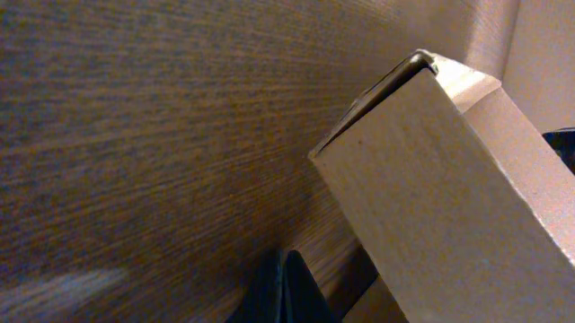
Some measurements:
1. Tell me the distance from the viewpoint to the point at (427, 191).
6.4 cm or so.
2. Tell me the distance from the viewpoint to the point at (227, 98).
7.2 cm or so.
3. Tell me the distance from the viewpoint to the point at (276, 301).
6.3 cm or so.
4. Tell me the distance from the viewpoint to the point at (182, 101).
6.3 cm or so.
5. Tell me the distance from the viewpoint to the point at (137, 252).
6.2 cm or so.
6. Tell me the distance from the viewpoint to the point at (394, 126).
6.5 cm or so.
